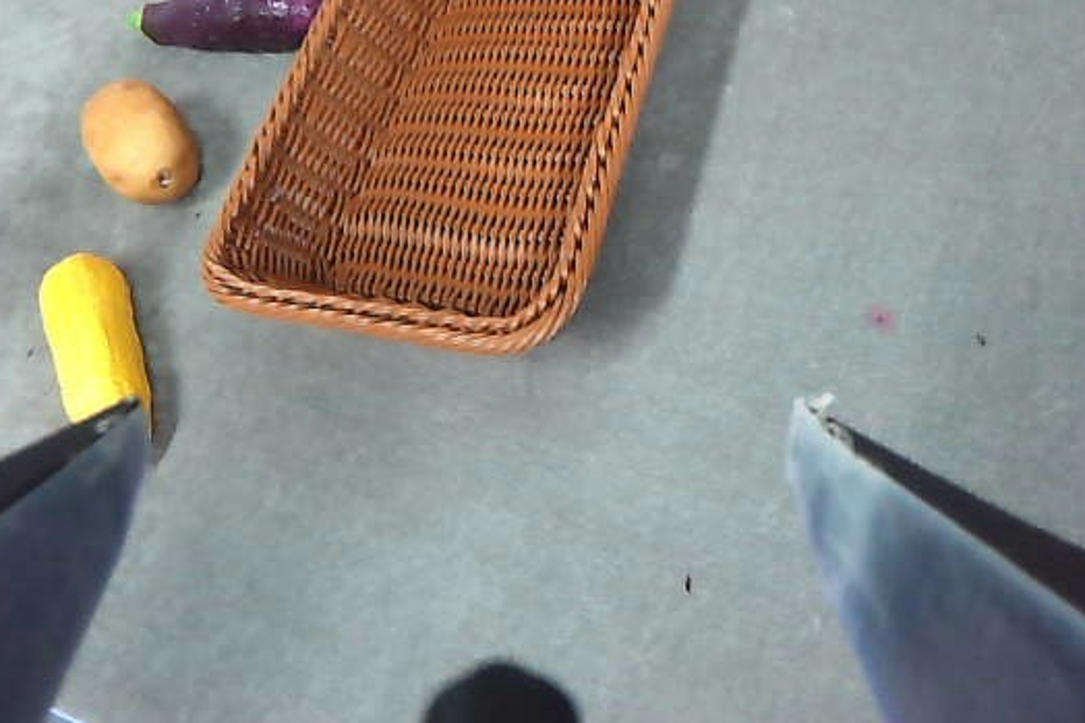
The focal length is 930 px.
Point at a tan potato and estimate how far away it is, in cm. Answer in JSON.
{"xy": [139, 141], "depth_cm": 52.3}
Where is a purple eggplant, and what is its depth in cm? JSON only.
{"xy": [230, 11], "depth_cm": 57.7}
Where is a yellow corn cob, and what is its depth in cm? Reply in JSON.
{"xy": [94, 336], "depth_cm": 48.2}
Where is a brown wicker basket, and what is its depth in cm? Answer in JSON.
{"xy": [468, 88], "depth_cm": 51.2}
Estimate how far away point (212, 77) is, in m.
0.61
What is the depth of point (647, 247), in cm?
43.3
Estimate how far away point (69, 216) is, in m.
0.58
